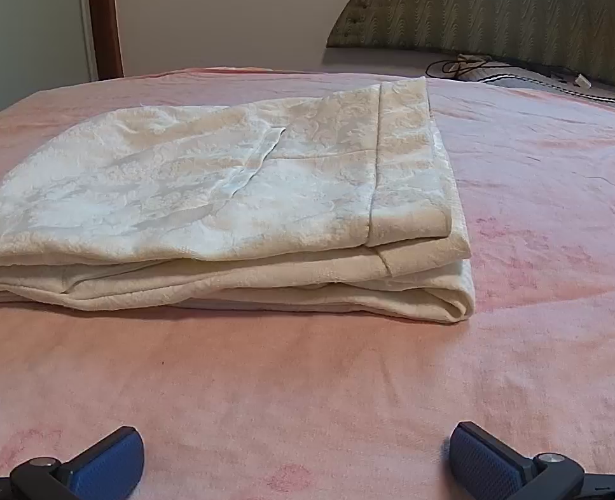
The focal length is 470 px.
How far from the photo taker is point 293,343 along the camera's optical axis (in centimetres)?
18.6

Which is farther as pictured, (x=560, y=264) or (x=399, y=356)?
(x=560, y=264)

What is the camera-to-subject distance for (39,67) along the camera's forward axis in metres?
1.181

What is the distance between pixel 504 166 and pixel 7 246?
351 millimetres

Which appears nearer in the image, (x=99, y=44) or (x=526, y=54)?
(x=526, y=54)

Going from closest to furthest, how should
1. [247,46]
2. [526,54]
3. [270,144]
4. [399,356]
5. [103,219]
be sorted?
1. [399,356]
2. [103,219]
3. [270,144]
4. [526,54]
5. [247,46]

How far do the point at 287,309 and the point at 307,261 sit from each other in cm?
2.5

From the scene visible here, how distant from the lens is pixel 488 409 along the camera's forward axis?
0.507 feet

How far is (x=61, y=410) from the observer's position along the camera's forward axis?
0.155m

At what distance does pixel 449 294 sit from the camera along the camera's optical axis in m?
0.193

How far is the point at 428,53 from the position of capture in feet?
4.289

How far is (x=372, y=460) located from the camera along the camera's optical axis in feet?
0.455

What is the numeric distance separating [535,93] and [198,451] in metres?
0.712

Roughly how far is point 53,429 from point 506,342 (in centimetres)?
18.2

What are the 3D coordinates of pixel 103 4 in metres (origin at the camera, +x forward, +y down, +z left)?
(1.373, -0.871, 0.686)

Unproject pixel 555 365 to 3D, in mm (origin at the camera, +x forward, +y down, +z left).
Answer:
(169, 44, -101)

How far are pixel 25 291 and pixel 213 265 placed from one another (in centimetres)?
9.7

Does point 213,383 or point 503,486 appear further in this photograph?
point 213,383

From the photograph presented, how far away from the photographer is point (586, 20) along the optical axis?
111.5cm

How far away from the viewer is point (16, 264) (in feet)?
0.636

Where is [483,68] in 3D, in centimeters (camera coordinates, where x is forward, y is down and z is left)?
(109.4, -47.6, -44.0)

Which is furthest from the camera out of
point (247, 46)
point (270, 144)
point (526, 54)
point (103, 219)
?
point (247, 46)

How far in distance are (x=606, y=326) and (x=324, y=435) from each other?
14.2cm
